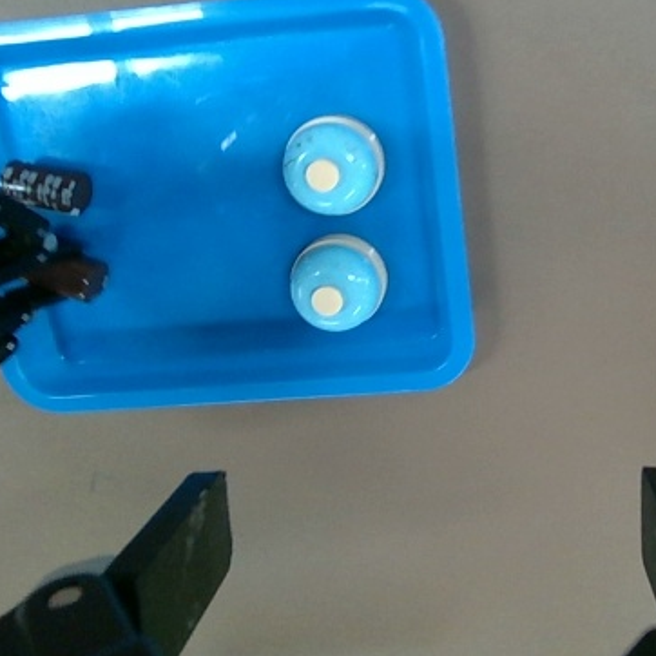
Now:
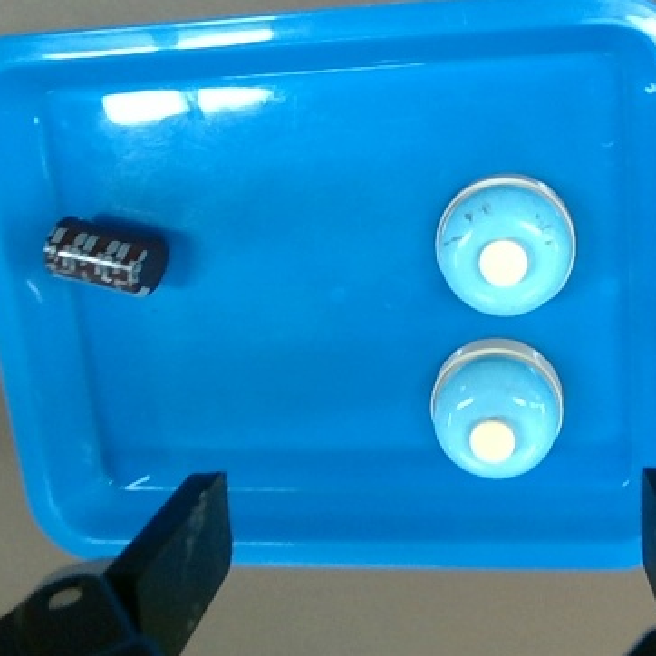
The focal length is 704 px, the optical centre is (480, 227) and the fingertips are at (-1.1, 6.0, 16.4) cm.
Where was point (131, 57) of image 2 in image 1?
[50, 41]
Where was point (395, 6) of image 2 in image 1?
out of view
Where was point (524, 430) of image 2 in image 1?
[350, 293]
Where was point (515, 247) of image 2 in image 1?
[329, 165]
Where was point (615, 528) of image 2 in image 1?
[426, 361]
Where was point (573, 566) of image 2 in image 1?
[395, 388]
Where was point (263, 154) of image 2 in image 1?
[156, 108]
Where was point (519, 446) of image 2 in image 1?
[346, 304]
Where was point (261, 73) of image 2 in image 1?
[148, 50]
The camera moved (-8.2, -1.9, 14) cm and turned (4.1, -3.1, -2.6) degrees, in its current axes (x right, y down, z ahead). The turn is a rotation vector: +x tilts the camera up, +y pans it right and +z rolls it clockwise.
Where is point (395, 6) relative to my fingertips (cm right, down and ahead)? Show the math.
Same point in image 1: out of view, so can't triangulate
Estimated depth ≈ 28.7 cm
Right of the camera = (x − centre x) × depth ÷ focal length = (395 − 480) × 28.7 ÷ 704 = -3.5 cm
Down from the camera = (y − centre y) × depth ÷ focal length = (6 − 227) × 28.7 ÷ 704 = -9.0 cm
Offset = (right, down, depth) − fingertips = (-3.5, -9.0, 28.7) − (-1.1, 6.0, 16.4) = (-2.4, -15.0, 12.3) cm
If I closed now, would that point be between the fingertips? no
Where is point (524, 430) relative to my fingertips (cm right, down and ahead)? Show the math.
Same point in image 1: (350, 293)
Lens distortion: small
Corrected for the turn = (350, 293) rotated by (-4.1, 3.1, 2.6) degrees = (384, 338)
Disparity in x = 384 − 524 = -140 px
Pixels from centre = 384 − 480 = -96 px
Depth = (focal length × move right − pixels from centre × move ahead) ÷ disparity = (704 × (-8.2) − (-96) × 14) ÷ (-140) = (-5772.8 − (-1344)) ÷ (-140) = -4428.8 ÷ (-140) = 31.6 cm
Right of the camera = (x − centre x) × depth ÷ focal length = (524 − 480) × 31.6 ÷ 704 = 2.0 cm
Down from the camera = (y − centre y) × depth ÷ focal length = (430 − 227) × 31.6 ÷ 704 = 9.1 cm
Offset = (right, down, depth) − fingertips = (2.0, 9.1, 31.6) − (-1.1, 6.0, 16.4) = (3.1, 3.1, 15.2) cm
If I closed now, would that point be between the fingertips? no
